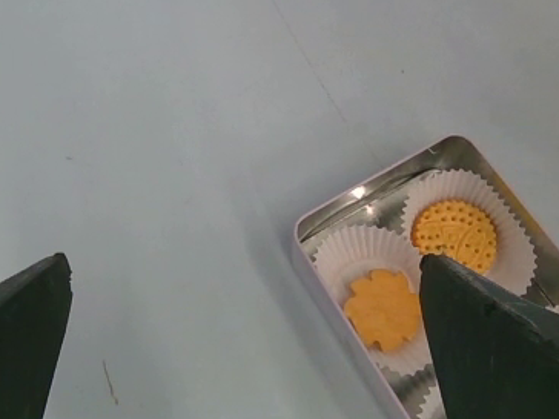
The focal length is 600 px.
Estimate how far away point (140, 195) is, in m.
0.372
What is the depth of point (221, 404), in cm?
32.4
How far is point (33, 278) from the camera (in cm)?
12.7
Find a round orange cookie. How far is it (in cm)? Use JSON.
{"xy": [453, 227], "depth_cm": 34.0}
